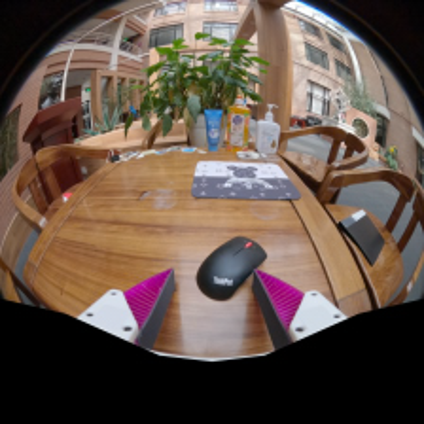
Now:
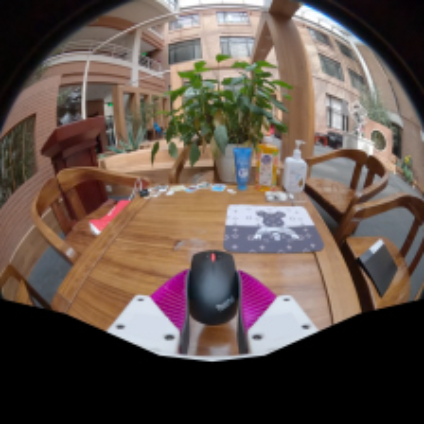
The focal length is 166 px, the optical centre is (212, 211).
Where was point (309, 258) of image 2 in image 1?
[286, 205]
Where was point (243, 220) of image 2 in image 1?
[212, 172]
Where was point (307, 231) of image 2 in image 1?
[281, 183]
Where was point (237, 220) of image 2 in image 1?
[206, 172]
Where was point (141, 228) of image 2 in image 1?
[108, 185]
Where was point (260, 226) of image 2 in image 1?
[230, 176]
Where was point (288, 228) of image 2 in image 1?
[261, 179]
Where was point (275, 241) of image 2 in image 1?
[247, 189]
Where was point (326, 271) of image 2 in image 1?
[306, 218]
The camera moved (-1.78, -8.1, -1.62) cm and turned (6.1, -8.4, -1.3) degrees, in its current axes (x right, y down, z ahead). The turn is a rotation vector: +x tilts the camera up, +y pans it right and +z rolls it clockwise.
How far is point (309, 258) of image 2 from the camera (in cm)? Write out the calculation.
Same point in image 1: (286, 205)
Lens distortion: too large to triangulate
Depth: about 31.8 cm
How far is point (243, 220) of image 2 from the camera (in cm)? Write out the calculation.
Same point in image 1: (212, 172)
Lens distortion: small
Without the rotation = (212, 172) rotated by (-6.1, 8.4, 1.3) degrees = (237, 190)
Parallax in y = 190 - 220 = -30 px
Pixels from centre = 190 - 211 = -21 px
Depth = (focal length * move down - pixels from centre * move ahead) / parallax = (166 * (-8.1) - (-21) * (-1.62)) / (-30) = (-1344.6 - 34.02) / (-30) = -1378.62 / (-30) = 46.0 cm
